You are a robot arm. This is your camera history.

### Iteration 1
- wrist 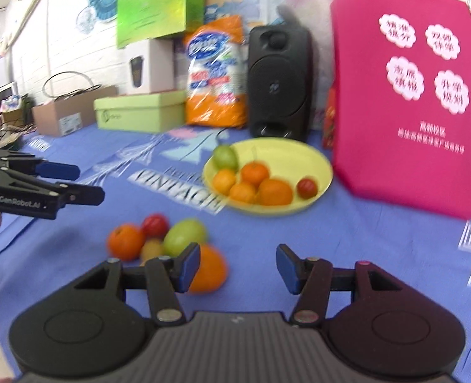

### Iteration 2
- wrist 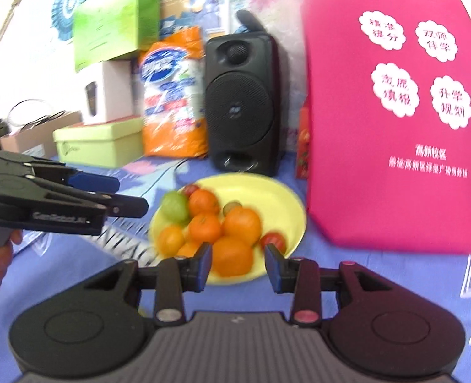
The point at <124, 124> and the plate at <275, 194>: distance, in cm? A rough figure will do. 33
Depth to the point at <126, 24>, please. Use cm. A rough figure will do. 35
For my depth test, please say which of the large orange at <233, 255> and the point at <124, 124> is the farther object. point at <124, 124>
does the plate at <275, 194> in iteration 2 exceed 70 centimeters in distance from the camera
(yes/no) No.
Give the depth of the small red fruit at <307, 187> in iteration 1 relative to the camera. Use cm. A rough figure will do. 28
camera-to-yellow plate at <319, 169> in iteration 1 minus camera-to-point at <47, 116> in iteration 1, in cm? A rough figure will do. -23
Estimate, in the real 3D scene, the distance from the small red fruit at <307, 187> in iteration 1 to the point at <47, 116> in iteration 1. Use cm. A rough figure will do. 80
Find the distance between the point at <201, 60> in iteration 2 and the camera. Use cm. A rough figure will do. 42
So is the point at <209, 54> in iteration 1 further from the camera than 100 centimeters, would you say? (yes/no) No.
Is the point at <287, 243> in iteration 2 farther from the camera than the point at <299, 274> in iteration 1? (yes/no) Yes.
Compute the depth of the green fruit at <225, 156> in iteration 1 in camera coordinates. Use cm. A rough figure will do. 34
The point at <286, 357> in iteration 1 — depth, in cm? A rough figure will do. 4
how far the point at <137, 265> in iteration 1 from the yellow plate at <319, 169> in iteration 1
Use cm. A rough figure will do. 27
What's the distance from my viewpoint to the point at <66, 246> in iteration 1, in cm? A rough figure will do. 22
